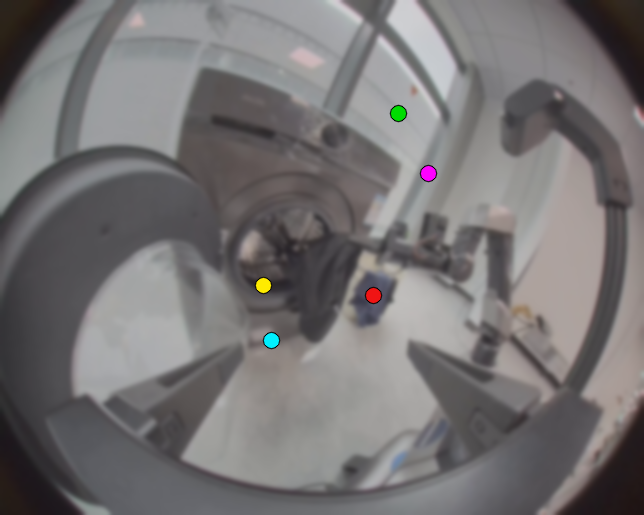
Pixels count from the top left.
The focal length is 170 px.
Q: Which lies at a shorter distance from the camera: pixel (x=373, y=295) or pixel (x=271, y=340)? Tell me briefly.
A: Of pixel (x=373, y=295) and pixel (x=271, y=340), the camera is closer to pixel (x=271, y=340).
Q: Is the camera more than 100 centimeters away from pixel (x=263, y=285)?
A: no
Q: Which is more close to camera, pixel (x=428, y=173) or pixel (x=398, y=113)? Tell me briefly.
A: Of pixel (x=398, y=113) and pixel (x=428, y=173), the one nearer the lens is pixel (x=398, y=113).
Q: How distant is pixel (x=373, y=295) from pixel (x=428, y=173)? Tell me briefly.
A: The 3D distance between pixel (x=428, y=173) and pixel (x=373, y=295) comes to 170.7 centimeters.
